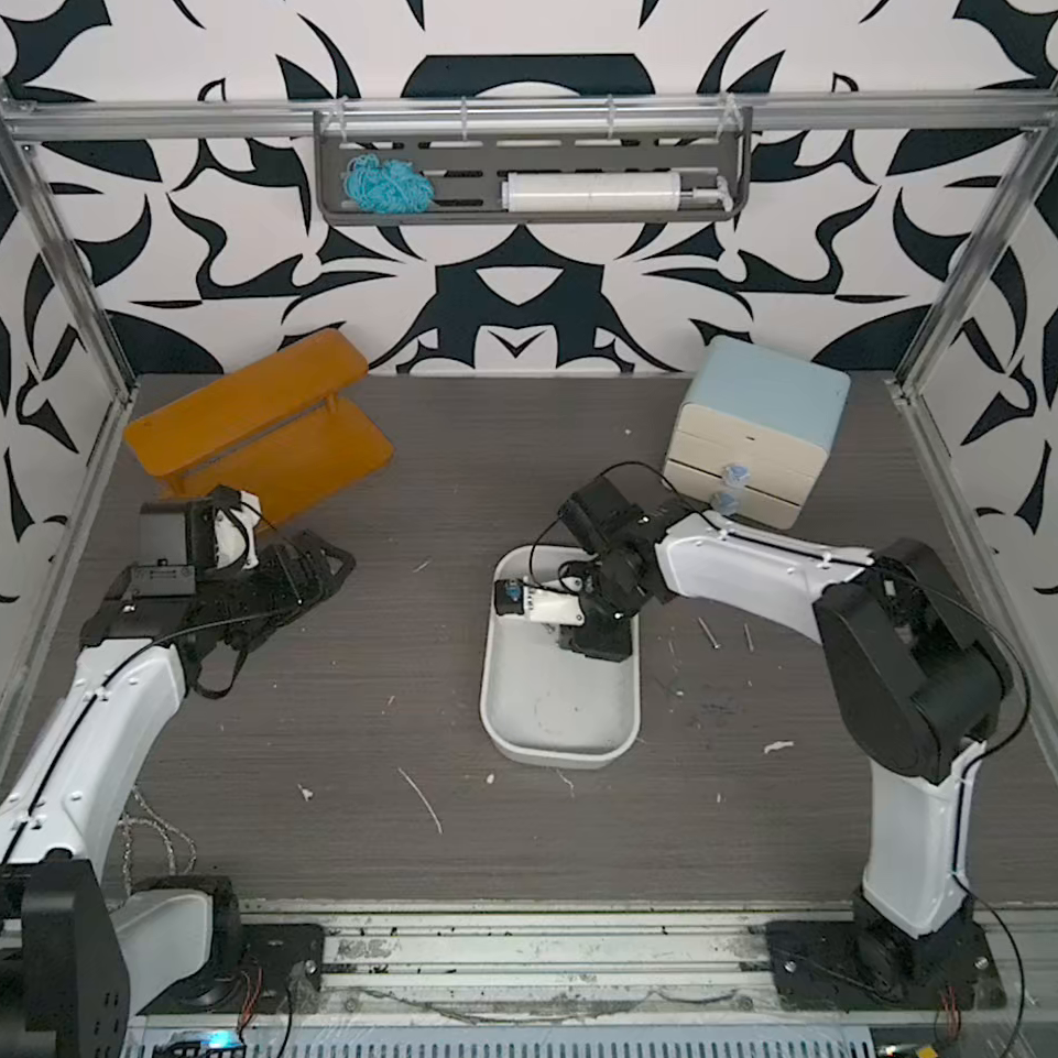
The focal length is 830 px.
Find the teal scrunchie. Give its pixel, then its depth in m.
(390, 186), 0.919 m
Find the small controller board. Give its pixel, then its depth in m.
(224, 1051), 0.734 m
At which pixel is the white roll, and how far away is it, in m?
(523, 192), 0.916 m
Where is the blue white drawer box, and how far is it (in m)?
(753, 434), 0.968 m
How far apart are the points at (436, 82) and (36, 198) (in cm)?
50.0
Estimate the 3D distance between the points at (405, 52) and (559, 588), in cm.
59.7
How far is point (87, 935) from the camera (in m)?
0.417
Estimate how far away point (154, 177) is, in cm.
101.7
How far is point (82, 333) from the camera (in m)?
1.161
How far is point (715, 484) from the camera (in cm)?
102.4
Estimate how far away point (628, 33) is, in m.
0.893
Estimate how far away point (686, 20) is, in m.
0.877
